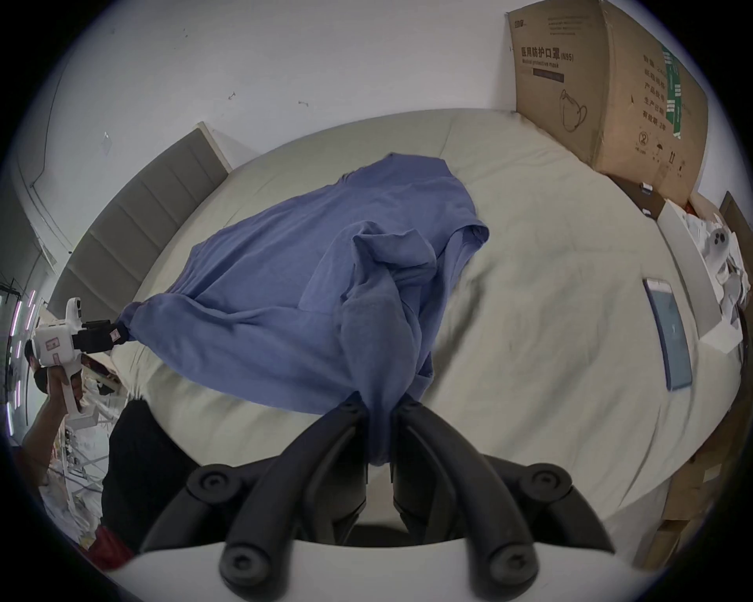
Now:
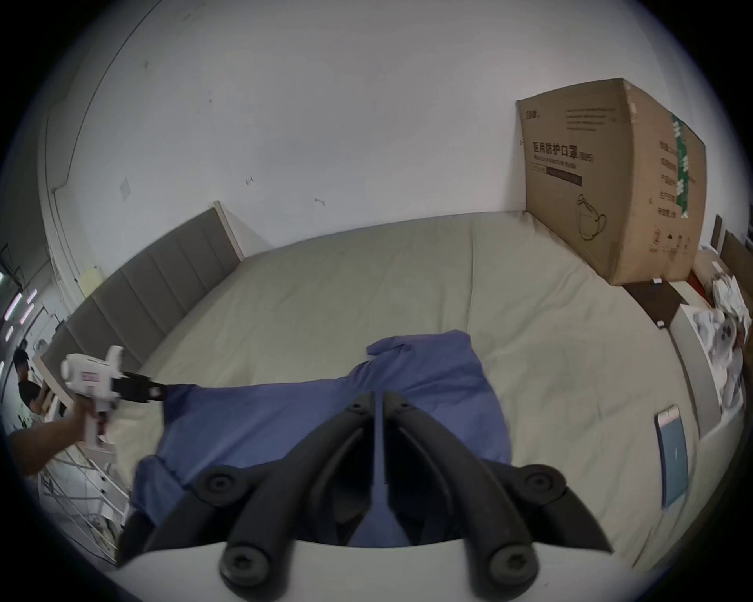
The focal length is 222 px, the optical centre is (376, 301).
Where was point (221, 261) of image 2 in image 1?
[210, 175]
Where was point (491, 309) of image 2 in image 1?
[460, 161]
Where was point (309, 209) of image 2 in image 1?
[293, 112]
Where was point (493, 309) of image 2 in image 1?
[462, 161]
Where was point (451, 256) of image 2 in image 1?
[429, 133]
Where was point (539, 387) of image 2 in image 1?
[504, 212]
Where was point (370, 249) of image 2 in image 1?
[352, 134]
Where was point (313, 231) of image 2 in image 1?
[298, 133]
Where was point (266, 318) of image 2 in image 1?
[251, 198]
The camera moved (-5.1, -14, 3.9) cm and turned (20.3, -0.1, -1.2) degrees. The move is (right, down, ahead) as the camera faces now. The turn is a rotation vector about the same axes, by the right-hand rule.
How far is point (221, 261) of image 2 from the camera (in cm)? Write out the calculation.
Same point in image 1: (210, 175)
Lens distortion: too large to triangulate
Depth: about 97.1 cm
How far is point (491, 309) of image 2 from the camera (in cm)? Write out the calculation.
Same point in image 1: (460, 161)
Lens distortion: too large to triangulate
Depth: about 38.4 cm
